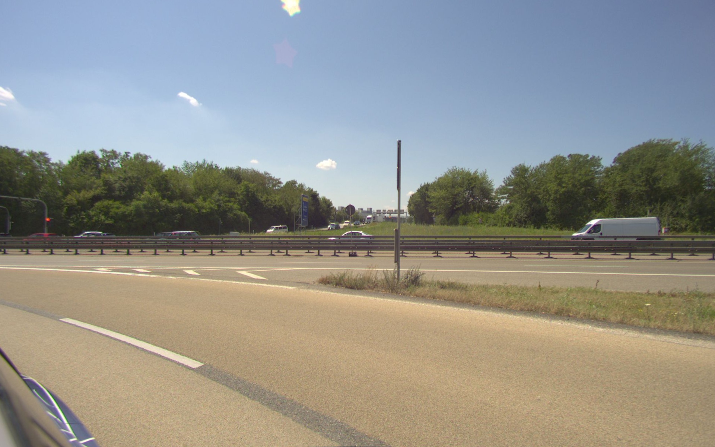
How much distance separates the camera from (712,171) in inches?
2043

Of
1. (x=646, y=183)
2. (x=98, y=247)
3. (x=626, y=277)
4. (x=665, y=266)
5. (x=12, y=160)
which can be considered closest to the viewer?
(x=626, y=277)

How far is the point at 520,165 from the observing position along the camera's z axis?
231 feet

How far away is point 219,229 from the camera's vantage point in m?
78.0

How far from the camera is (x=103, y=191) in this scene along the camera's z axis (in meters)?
68.5

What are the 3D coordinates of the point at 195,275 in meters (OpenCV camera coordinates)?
(-4.77, 1.57, 11.31)

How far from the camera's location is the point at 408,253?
22.5m

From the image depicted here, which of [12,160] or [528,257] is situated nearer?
[528,257]

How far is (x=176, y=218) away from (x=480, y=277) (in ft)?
230

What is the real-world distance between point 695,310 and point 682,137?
63.5 metres

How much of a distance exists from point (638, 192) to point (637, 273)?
187ft

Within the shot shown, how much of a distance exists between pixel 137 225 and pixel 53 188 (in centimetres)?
1427

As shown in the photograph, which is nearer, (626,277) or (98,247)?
(626,277)

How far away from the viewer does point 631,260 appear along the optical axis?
18455 millimetres

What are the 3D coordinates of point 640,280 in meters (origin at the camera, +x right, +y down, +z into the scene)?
(7.74, 1.53, 9.98)

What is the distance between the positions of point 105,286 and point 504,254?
19524 mm

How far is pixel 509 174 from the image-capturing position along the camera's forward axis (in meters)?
72.6

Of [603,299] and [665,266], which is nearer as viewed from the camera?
[603,299]

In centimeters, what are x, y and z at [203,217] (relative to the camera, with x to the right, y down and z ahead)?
(-3038, -98, 7630)

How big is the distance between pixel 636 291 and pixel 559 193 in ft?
200

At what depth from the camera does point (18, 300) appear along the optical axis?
7558 millimetres

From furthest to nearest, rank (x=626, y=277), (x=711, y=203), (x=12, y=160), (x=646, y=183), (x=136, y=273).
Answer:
1. (x=12, y=160)
2. (x=646, y=183)
3. (x=711, y=203)
4. (x=136, y=273)
5. (x=626, y=277)

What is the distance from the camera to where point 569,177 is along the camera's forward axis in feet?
203
